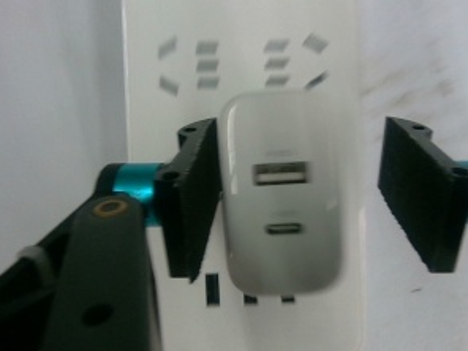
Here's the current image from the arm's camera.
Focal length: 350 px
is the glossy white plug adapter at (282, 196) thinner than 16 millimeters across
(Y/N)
N.
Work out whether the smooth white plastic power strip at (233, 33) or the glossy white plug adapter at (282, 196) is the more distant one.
The smooth white plastic power strip.
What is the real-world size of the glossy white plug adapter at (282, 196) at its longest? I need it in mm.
Approximately 61 millimeters.
